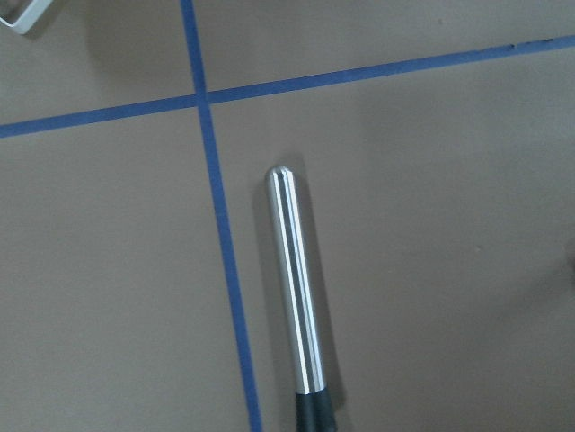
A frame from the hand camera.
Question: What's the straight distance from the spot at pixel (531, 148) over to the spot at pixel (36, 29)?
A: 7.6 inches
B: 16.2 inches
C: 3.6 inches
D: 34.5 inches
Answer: B: 16.2 inches

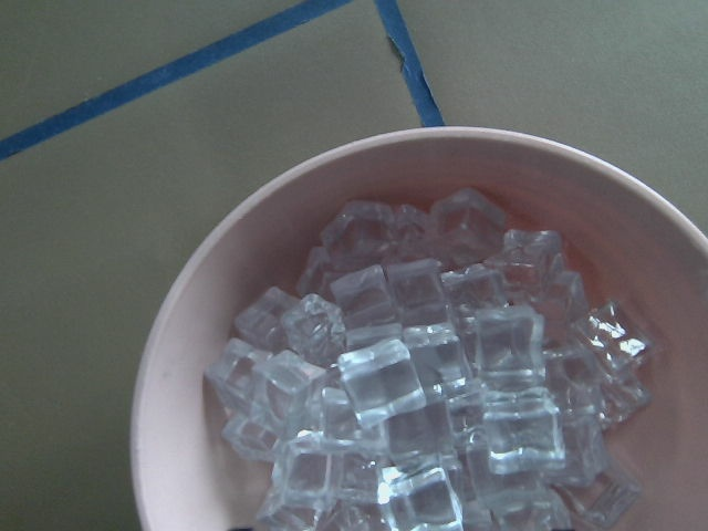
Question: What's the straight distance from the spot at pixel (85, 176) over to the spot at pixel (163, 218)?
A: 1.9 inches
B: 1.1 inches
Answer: A: 1.9 inches

